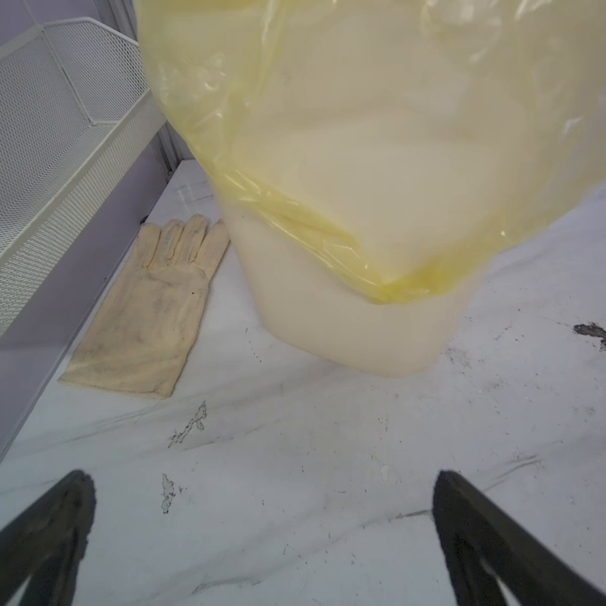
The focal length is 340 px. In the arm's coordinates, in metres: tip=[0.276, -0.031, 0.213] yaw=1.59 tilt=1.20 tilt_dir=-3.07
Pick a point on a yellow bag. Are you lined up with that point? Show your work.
Yellow bag: pixel (407, 129)
Where the gripper would land if it went straight down: (303, 574)
Gap right in the picture ~ 0.063 m
Gap up in the picture ~ 0.108 m
Picture right, in the arm's axes = (cos(yaw), sin(yaw)) = (cos(1.59), sin(1.59)) = (-0.019, 1.000)
Picture up, in the arm's axes = (-sin(yaw), cos(yaw)) = (-1.000, -0.019)
Move = gap right * picture right + gap up * picture up = 0.063 * (-0.019, 1.000) + 0.108 * (-1.000, -0.019) = (-0.109, 0.061) m
Target = tip + move = (0.276, -0.031) + (-0.109, 0.061) = (0.167, 0.030) m
Length of the move = sqrt((-0.109)**2 + 0.061**2) = 0.125 m
Lined up (within 0.02 m)? 0.125 >= 0.02, so no
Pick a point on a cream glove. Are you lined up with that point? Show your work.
Cream glove: pixel (138, 342)
Where the gripper would land if it went straight down: (303, 574)
Gap right in the picture ~ -0.160 m
Gap up in the picture ~ 0.191 m
Picture right, in the arm's axes = (cos(yaw), sin(yaw)) = (cos(1.59), sin(1.59)) = (-0.019, 1.000)
Picture up, in the arm's axes = (-sin(yaw), cos(yaw)) = (-1.000, -0.019)
Move = gap right * picture right + gap up * picture up = -0.160 * (-0.019, 1.000) + 0.191 * (-1.000, -0.019) = (-0.188, -0.164) m
Target = tip + move = (0.276, -0.031) + (-0.188, -0.164) = (0.088, -0.195) m
Length of the move = sqrt((-0.188)**2 + (-0.164)**2) = 0.249 m
Lined up (within 0.02 m)? 0.249 >= 0.02, so no
